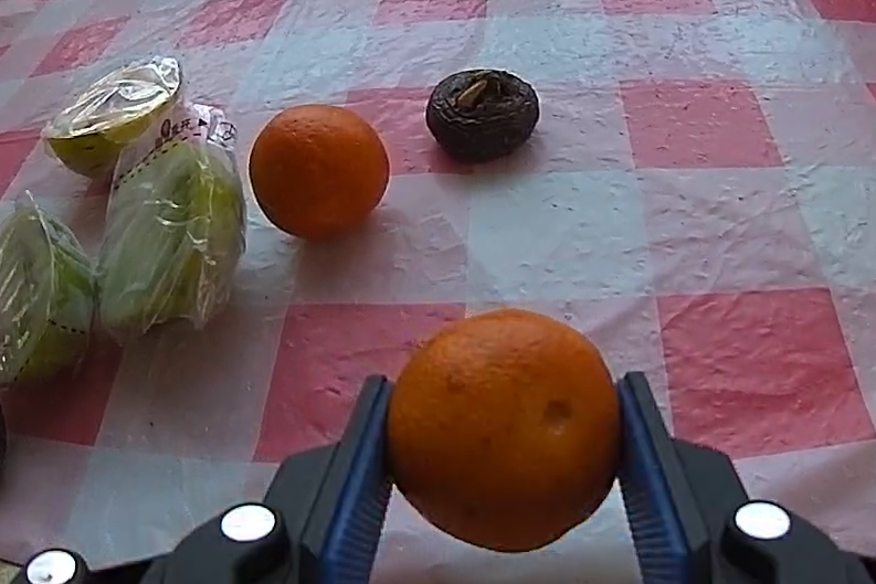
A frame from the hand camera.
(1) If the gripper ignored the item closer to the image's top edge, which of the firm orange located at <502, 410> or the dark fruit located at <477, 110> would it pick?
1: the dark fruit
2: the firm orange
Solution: 2
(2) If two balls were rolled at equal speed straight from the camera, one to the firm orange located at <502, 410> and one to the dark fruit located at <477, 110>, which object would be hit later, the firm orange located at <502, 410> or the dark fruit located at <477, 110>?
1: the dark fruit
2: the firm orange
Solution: 1
